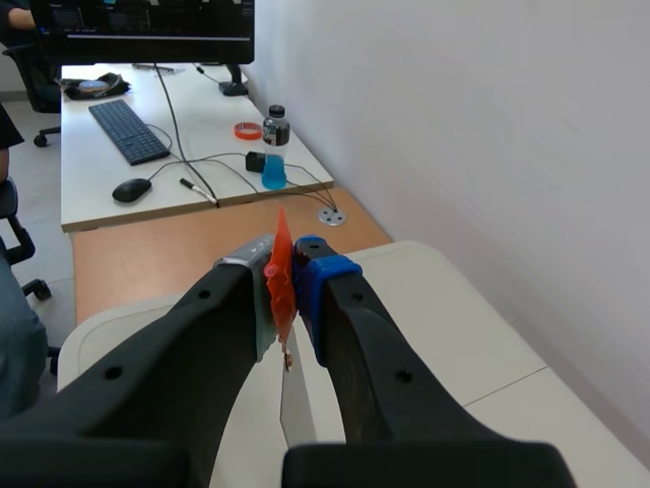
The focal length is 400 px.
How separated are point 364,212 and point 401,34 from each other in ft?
1.441

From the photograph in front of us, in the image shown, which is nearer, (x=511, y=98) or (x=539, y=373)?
(x=539, y=373)

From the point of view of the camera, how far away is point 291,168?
3.892ft

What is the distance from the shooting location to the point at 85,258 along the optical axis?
82.7cm

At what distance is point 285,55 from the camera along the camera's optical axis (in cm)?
134.9

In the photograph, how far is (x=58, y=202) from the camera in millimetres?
1979

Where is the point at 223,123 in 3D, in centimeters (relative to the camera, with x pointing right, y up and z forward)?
(-36.1, 39.9, 134.0)

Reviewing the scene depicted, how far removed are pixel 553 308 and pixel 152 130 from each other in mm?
1190

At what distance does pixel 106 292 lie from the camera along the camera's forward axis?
77.1cm

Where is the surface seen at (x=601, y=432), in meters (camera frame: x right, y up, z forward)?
(0.316, -0.222, 0.457)

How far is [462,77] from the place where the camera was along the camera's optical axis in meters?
0.721

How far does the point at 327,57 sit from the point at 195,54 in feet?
1.489

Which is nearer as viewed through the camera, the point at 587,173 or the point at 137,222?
the point at 587,173

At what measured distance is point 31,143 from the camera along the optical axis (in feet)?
7.648

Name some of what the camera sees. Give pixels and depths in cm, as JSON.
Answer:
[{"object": "orange handle", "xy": [279, 285], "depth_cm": 11.3}]

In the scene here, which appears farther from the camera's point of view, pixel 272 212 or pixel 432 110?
pixel 272 212

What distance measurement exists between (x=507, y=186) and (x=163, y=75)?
1.444 meters

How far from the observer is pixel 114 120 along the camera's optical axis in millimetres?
1242
